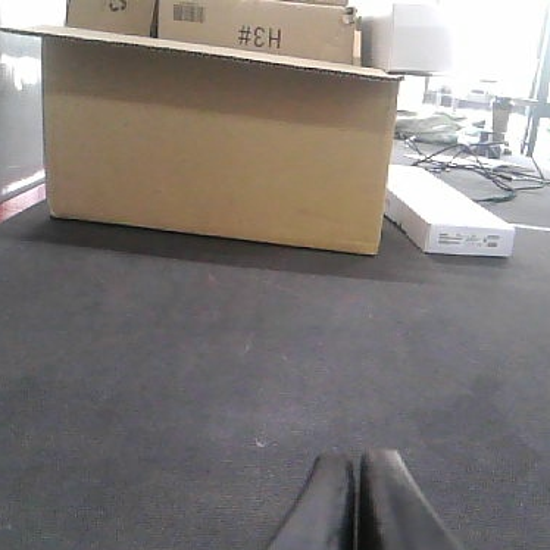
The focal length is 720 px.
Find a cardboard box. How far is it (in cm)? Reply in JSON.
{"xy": [172, 136], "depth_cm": 94.1}
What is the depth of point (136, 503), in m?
0.419
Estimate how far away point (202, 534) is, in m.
0.400
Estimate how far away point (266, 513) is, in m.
0.423
